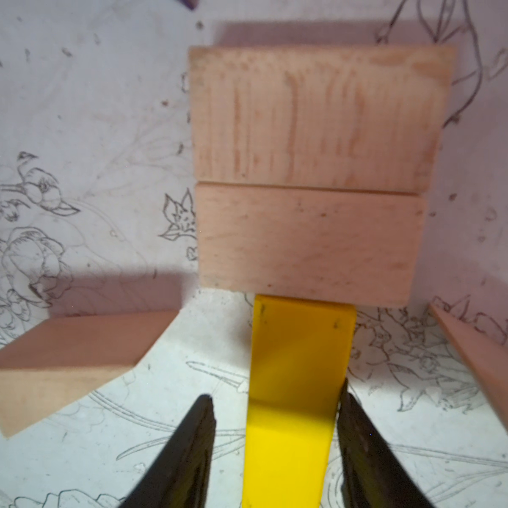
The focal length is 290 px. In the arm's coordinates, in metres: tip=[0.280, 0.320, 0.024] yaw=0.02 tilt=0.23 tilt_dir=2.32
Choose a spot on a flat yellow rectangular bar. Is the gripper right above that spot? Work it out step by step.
Flat yellow rectangular bar: pixel (296, 374)
Spot straight below the gripper: (276, 411)
Error right in the image ≈ 0.006 m
Error up in the image ≈ 0.016 m
Image right, in the arm's axes = (cos(yaw), sin(yaw)) = (cos(0.02), sin(0.02)) = (1.000, 0.020)
Image up, in the arm's axes = (-sin(yaw), cos(yaw)) = (-0.020, 1.000)
Move = error right × image right + error up × image up = 0.006 × (1.000, 0.020) + 0.016 × (-0.020, 1.000) = (0.006, 0.016) m
Target = tip + move = (0.280, 0.320) + (0.006, 0.016) = (0.286, 0.336) m
Length of the move = √(0.006² + 0.016²) = 0.017 m
Lined up (within 0.02 m)? 0.017 < 0.02, so yes
